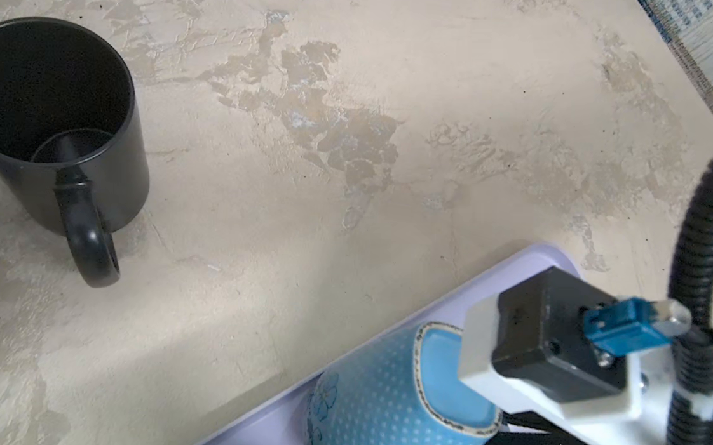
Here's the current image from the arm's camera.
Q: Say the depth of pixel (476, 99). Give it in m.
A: Approximately 0.45 metres.
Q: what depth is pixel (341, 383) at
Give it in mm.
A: Estimated at 229 millimetres.
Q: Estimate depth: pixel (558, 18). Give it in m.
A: Its depth is about 0.54 metres.
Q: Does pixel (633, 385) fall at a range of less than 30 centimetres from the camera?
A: Yes
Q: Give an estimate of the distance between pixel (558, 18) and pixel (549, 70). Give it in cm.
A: 9 centimetres
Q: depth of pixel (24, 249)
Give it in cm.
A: 26 centimetres from the camera.
